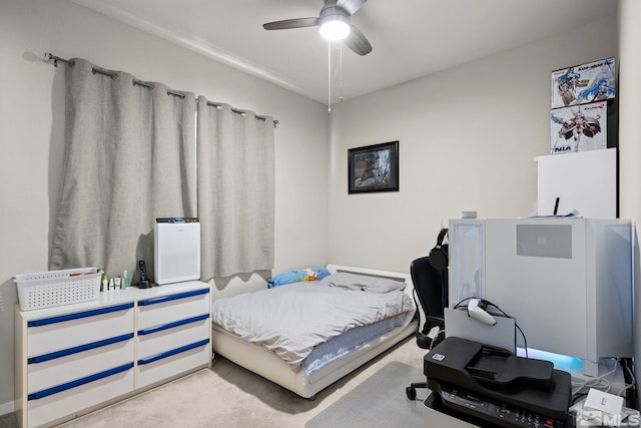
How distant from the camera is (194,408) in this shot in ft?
7.07

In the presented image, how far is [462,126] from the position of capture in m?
3.37

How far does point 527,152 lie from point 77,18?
12.8ft

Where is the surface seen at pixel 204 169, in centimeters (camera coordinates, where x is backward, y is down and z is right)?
(-307, -42, -111)

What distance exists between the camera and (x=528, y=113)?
2.96m

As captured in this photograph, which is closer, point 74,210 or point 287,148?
point 74,210

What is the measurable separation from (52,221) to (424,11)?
3203mm

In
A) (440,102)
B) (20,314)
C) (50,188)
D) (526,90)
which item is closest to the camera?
(20,314)

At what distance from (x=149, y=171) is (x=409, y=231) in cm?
278

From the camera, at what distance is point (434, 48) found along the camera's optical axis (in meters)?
3.04

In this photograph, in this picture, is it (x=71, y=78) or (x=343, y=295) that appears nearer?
(x=71, y=78)

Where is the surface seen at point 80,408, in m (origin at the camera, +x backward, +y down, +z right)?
(-2.03, 1.24, -1.53)

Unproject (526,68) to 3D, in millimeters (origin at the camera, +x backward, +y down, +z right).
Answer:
(-2963, -1350, 1913)

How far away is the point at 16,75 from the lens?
216 cm

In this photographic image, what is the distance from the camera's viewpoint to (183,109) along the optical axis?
9.77 feet

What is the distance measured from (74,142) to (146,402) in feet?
6.32

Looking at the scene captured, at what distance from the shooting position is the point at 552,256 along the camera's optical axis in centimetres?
116

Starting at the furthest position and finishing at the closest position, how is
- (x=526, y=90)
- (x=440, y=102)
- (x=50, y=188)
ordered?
(x=440, y=102), (x=526, y=90), (x=50, y=188)

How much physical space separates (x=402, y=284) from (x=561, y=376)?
256 centimetres

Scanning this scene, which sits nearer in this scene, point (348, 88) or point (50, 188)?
point (50, 188)

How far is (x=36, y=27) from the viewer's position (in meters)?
2.24

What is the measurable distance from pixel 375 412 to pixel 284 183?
8.74 ft

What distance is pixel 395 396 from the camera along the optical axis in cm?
232
